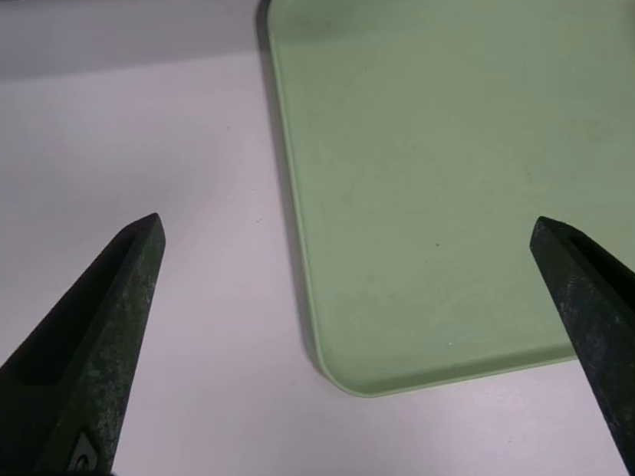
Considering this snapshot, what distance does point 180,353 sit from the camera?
0.306 meters

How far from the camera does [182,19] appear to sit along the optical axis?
0.318m

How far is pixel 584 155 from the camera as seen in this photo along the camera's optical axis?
339 millimetres

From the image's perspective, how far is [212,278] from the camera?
31.0 centimetres

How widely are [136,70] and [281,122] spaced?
0.097 m

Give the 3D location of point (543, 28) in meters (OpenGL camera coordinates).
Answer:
(0.155, 0.143, -0.340)

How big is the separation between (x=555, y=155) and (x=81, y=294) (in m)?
0.326

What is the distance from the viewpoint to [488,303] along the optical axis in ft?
1.069

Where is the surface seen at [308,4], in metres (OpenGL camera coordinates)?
(-0.006, 0.151, -0.323)

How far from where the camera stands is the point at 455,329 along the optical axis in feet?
1.057

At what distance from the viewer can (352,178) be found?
1.054 feet

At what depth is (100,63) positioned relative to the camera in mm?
311

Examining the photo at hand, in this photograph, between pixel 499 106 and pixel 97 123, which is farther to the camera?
pixel 499 106

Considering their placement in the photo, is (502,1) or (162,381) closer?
(162,381)

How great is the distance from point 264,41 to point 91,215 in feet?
0.512

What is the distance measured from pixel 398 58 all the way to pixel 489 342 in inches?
7.73

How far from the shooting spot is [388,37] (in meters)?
0.329

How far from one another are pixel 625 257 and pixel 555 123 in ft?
0.338

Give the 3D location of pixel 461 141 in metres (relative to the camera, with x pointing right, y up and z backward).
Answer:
(0.096, 0.064, -0.330)

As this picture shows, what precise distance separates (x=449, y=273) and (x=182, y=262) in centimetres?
17.2

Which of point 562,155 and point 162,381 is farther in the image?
point 562,155
